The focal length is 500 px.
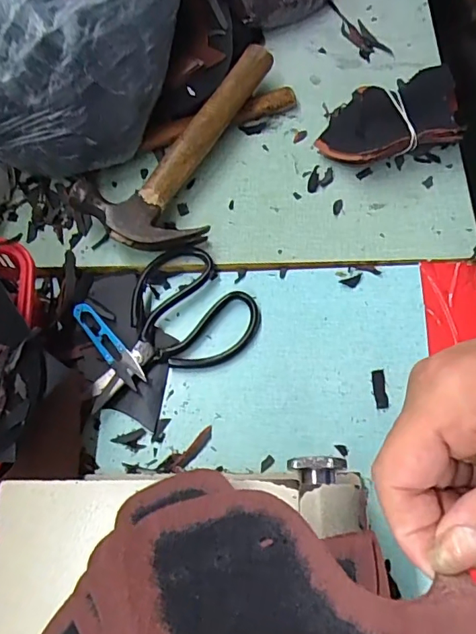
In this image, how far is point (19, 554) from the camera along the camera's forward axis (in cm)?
27.9

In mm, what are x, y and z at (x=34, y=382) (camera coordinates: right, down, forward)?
(-149, 48, 364)

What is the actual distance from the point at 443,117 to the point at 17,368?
483 mm

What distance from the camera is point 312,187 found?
1.686ft

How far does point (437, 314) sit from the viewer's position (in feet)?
1.51

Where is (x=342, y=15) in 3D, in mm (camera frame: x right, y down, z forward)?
(122, -352, 581)

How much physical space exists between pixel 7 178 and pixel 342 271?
1.145ft

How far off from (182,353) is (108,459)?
0.371 feet

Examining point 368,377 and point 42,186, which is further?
point 42,186

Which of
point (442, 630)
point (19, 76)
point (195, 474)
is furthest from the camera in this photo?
point (19, 76)

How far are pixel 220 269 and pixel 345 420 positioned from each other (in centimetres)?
18.5

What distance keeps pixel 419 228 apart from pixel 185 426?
0.30 meters

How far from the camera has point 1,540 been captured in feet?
0.93

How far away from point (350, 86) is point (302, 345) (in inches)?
11.69

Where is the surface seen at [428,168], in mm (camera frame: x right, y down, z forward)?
(197, -153, 515)

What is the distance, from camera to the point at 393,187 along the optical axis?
51.2 cm

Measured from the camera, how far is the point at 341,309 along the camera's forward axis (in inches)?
18.63

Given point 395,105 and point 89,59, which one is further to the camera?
point 395,105

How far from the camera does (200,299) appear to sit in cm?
48.4

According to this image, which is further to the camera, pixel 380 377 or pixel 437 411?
pixel 380 377

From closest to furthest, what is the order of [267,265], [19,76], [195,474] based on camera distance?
[195,474], [19,76], [267,265]

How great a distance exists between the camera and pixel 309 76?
1.835 feet

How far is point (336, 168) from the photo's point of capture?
51.4 cm
